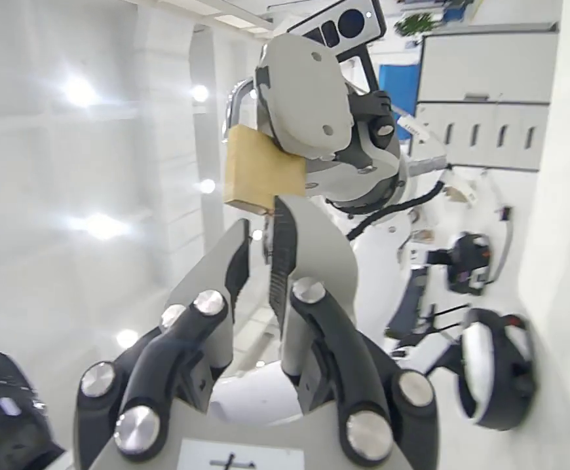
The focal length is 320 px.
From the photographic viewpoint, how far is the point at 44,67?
8.554ft

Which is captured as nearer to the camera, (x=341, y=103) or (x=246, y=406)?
(x=341, y=103)

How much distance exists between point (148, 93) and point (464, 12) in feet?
15.706

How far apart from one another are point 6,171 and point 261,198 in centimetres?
351.3

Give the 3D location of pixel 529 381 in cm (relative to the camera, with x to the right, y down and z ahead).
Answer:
(32.1, 19.3, 44.5)

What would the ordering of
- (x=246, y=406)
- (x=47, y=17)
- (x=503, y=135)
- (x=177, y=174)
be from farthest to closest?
1. (x=177, y=174)
2. (x=47, y=17)
3. (x=503, y=135)
4. (x=246, y=406)

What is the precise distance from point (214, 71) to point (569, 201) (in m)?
4.748

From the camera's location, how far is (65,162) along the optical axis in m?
2.930

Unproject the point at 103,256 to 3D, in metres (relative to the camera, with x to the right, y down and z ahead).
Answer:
(-2.106, 0.258, 3.454)

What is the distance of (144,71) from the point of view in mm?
3434

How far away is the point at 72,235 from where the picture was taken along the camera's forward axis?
3099 millimetres

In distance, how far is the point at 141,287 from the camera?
3.975 metres

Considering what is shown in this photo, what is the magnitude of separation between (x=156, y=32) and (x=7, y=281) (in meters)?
3.214

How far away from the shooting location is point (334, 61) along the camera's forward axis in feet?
0.499

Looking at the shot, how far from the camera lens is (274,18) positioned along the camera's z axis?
4.465 meters

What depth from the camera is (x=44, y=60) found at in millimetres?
2597

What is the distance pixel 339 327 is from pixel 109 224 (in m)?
3.949

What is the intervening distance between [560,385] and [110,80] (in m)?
4.069

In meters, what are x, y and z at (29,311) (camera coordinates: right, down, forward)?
(-2.539, 0.783, 2.808)

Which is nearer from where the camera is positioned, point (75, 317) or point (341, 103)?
point (341, 103)

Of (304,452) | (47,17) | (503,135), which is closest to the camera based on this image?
(304,452)

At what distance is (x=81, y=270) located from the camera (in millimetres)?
3233
